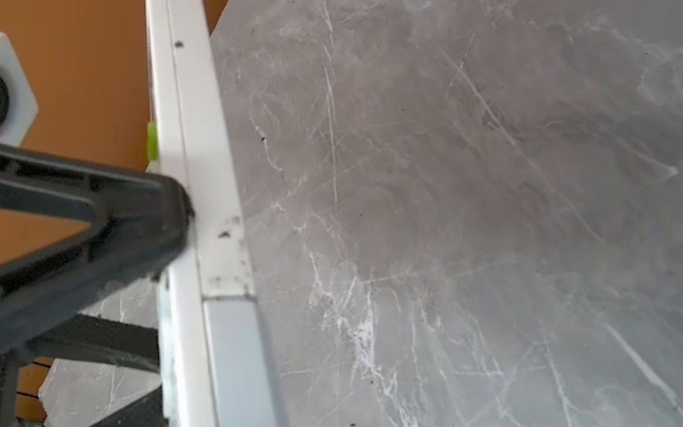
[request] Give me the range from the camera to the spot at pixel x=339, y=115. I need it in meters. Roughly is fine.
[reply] 0.39 meters
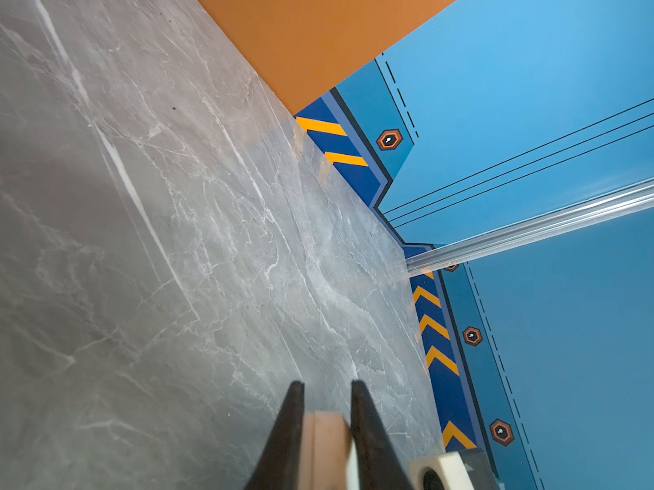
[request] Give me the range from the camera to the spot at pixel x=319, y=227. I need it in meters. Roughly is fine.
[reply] 0.39 meters
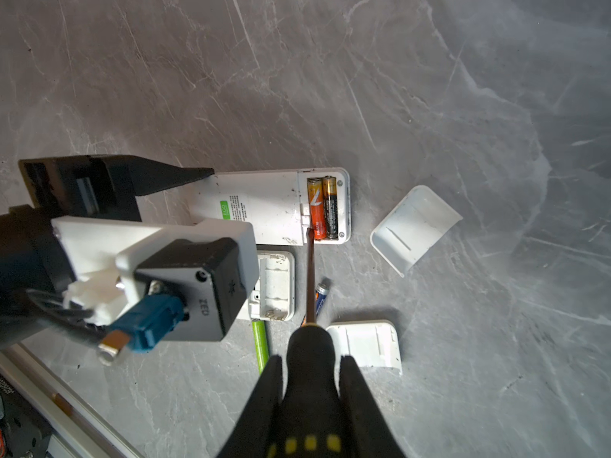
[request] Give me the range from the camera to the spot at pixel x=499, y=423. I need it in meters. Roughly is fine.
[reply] 0.18 meters
